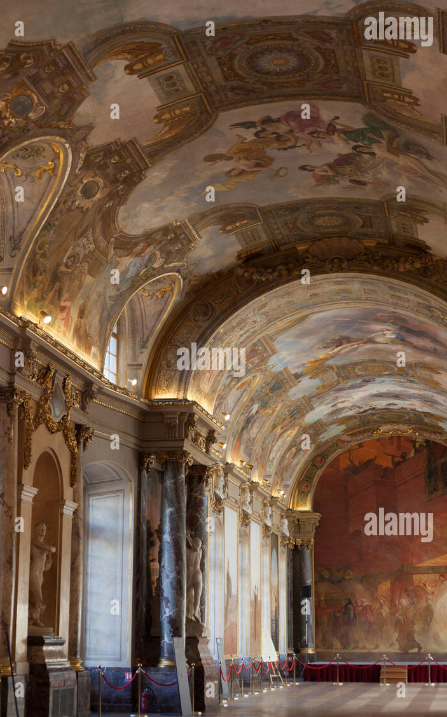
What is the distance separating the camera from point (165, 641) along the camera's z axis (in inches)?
829

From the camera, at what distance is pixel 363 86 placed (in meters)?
16.0

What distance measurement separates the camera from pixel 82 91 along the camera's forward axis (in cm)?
1510

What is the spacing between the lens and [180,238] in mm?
21075

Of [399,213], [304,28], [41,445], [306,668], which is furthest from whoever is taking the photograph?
[306,668]

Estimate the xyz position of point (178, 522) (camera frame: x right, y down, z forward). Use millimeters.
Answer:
(-1057, 3888, 22121)

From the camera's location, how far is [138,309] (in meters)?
23.0

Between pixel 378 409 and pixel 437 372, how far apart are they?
8.30 m

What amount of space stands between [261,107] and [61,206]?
409 centimetres

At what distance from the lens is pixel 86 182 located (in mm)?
17508

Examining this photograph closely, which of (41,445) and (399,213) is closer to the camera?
(41,445)

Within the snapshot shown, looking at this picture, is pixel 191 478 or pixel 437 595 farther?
pixel 437 595

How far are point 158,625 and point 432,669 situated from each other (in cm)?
1867

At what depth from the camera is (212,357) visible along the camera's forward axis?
24731 mm

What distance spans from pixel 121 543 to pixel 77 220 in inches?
307

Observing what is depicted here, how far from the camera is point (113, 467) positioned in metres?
21.6

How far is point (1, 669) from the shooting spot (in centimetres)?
1490

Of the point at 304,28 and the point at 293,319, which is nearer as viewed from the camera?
the point at 304,28

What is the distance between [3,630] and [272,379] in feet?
55.7

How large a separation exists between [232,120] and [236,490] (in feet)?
54.4

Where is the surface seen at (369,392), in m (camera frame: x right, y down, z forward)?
(5.76, 1.34, 36.96)

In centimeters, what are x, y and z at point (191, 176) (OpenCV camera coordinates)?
(-64, -368, 1906)

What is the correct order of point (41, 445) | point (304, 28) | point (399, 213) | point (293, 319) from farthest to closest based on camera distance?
point (293, 319), point (399, 213), point (41, 445), point (304, 28)
